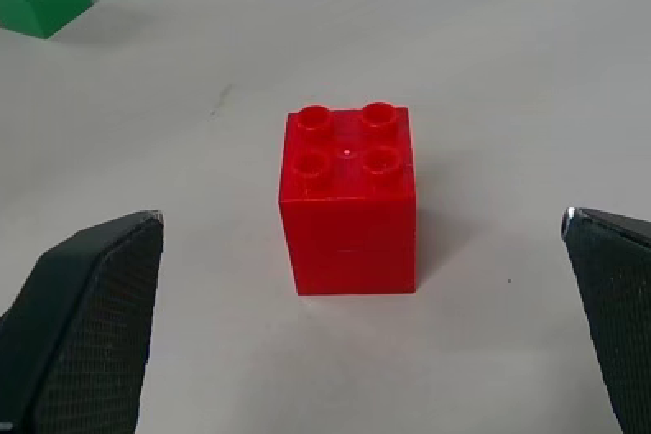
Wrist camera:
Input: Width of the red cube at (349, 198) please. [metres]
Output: 0.029
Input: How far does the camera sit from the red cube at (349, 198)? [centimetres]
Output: 14.0
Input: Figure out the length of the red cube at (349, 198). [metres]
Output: 0.044
